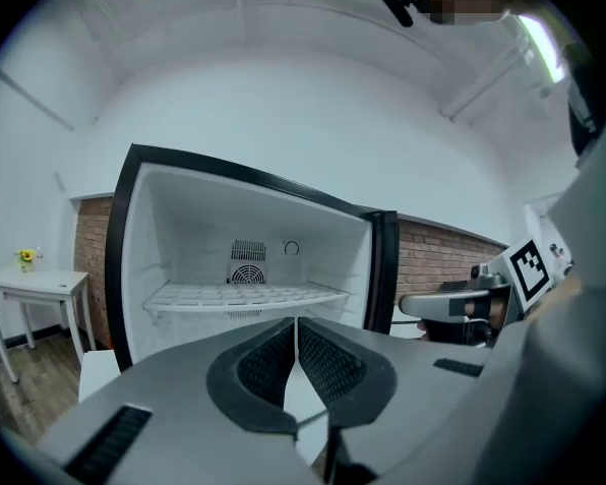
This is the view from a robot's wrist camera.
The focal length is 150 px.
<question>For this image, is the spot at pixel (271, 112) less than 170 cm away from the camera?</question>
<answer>Yes.</answer>
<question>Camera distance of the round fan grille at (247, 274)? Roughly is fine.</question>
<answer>36 cm.</answer>
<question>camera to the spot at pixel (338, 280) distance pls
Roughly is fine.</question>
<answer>35 cm.</answer>
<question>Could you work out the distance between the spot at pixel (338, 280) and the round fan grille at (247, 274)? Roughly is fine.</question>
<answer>22 cm.</answer>
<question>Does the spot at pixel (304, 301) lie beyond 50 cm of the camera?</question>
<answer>No.</answer>
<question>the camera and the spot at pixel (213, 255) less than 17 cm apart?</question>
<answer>No.</answer>
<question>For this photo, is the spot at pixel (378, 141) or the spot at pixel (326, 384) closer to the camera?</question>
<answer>The spot at pixel (326, 384).</answer>
